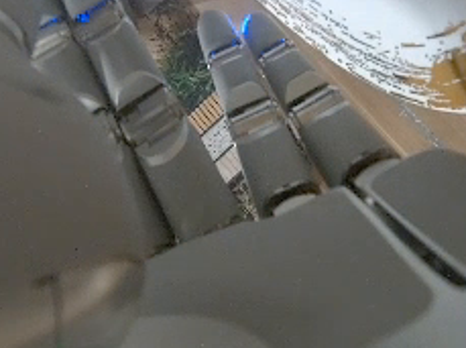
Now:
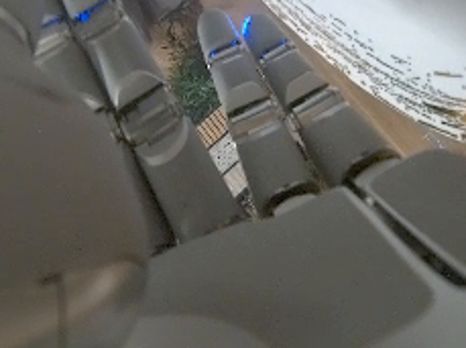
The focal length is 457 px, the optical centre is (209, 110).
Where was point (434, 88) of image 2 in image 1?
[402, 59]
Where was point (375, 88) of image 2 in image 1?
[351, 64]
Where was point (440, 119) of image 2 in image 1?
[409, 88]
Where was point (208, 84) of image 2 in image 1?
[198, 76]
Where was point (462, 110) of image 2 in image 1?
[427, 78]
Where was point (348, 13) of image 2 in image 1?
out of view
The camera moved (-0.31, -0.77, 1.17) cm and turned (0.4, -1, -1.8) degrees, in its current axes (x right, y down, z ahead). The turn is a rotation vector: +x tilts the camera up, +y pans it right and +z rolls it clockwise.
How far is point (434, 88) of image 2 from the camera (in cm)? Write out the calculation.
Match in image 1: (402, 59)
Lens distortion: small, but non-square pixels can throw off triangulation
Estimated depth ~ 17.9 cm
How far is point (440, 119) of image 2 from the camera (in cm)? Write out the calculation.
Match in image 1: (409, 88)
Lens distortion: small
Corrected for the turn = (409, 88) rotated by (-0.4, 1, 1.8) degrees = (419, 98)
Shift in x = 419 - 440 = -21 px
Pixels from centre = 419 - 209 = 210 px
Depth = (focal length * move right - pixels from centre * move ahead) / shift = (457 * (-0.31) - 210 * 1.17) / (-21) = (-141.67 - 245.7) / (-21) = -387.37 / (-21) = 18.4 cm
